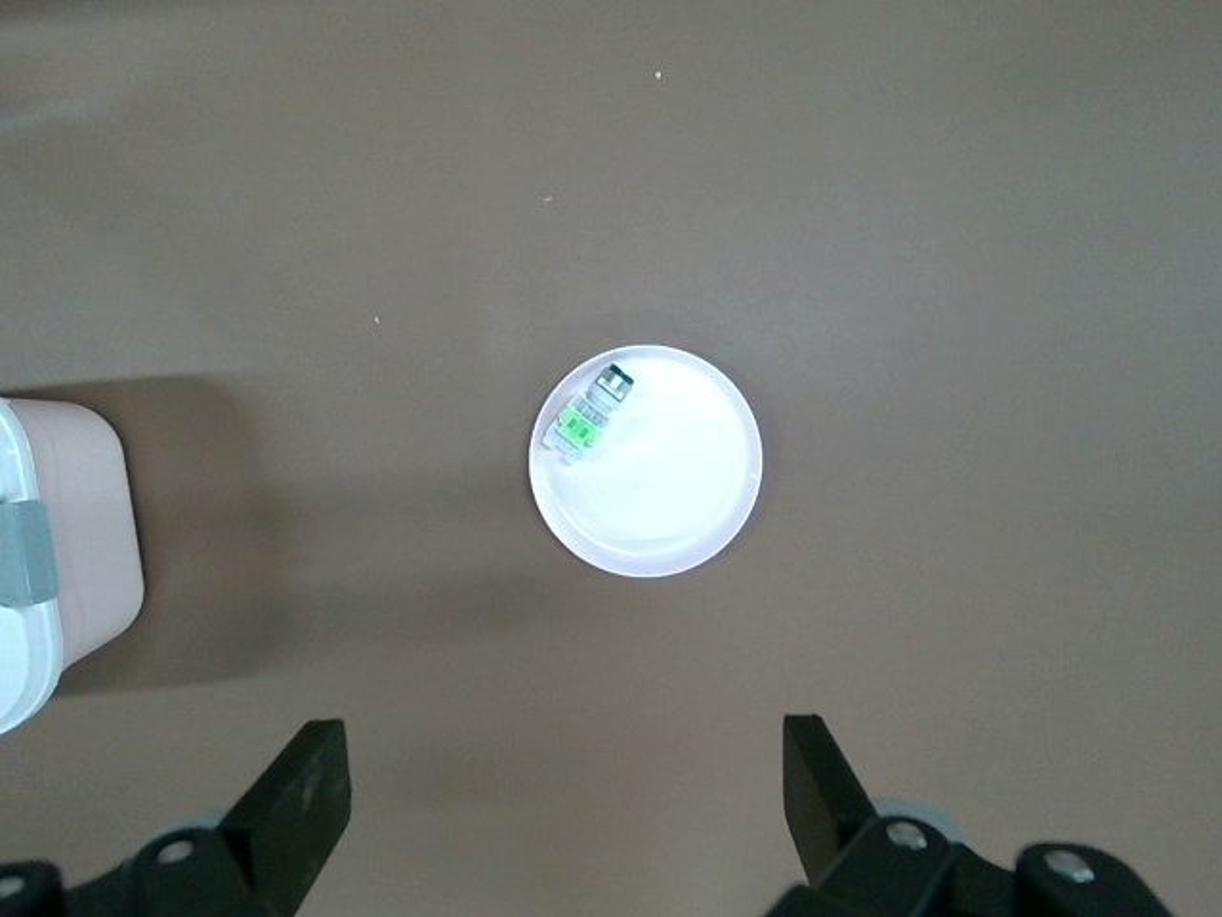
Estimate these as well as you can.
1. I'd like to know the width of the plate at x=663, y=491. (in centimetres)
18.5 centimetres
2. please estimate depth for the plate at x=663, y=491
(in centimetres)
60.1 centimetres
